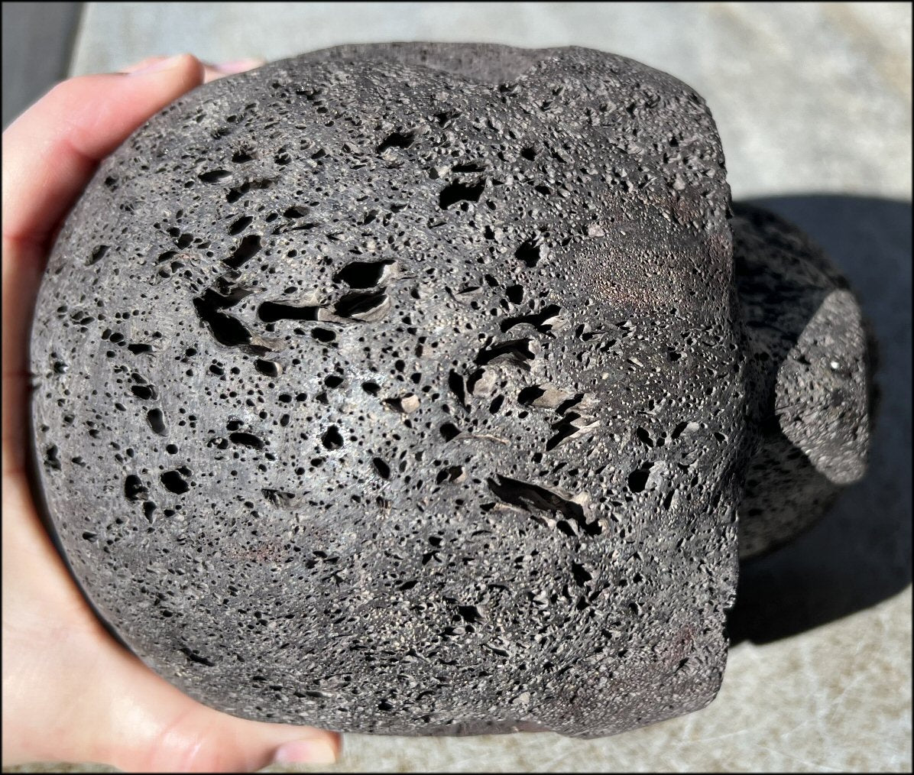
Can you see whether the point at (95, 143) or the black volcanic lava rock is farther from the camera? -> point at (95, 143)
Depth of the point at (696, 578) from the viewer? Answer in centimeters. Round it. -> 24
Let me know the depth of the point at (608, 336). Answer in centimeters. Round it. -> 23
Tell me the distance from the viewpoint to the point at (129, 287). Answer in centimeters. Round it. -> 24
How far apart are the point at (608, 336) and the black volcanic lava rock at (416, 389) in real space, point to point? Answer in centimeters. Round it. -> 4
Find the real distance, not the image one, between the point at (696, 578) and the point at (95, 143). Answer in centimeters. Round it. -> 17
